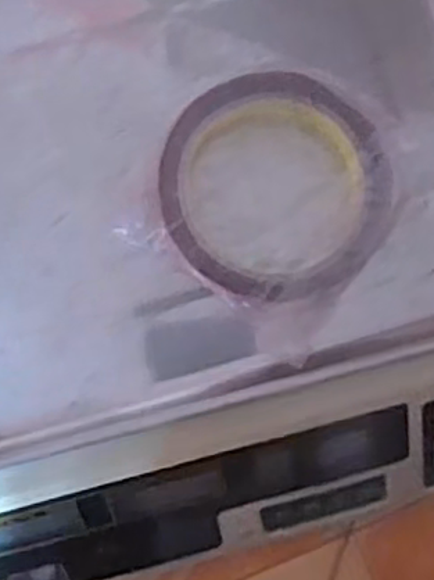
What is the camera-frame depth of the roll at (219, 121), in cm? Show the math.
Opposite edges: (157, 187), (391, 187)
True size parallel to the image plane ≈ 10.6 cm
Apparent size = 391 - 157 = 234 px
Focal length ≈ 870 px
Depth = focal length × true size / apparent size = 870 × 10.6 / 234 = 39.4 cm
